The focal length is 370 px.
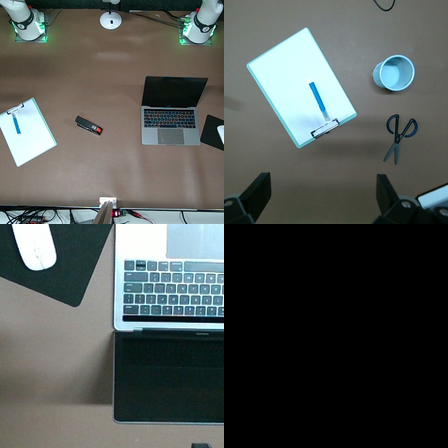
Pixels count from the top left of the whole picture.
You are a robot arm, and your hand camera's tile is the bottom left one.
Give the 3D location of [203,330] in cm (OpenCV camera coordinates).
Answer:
(15.7, -0.9, 62.7)

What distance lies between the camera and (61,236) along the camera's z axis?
0.59m

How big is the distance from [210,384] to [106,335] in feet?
0.64

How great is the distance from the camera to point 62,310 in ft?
2.03

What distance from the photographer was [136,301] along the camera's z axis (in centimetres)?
61.3

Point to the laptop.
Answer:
(205, 312)

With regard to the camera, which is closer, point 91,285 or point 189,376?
point 189,376

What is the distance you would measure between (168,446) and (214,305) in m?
0.27

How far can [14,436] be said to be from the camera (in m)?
0.66

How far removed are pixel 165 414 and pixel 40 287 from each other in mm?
296

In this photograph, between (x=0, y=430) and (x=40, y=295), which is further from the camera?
(x=0, y=430)

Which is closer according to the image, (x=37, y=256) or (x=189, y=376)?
(x=189, y=376)

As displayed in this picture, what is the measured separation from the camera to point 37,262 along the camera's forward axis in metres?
0.59

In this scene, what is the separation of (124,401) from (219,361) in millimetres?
177

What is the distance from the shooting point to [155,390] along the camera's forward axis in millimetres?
511

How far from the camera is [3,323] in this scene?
24.52 inches

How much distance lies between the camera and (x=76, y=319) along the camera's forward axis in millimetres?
623

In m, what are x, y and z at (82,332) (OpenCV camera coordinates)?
(-0.051, -0.006, 0.627)
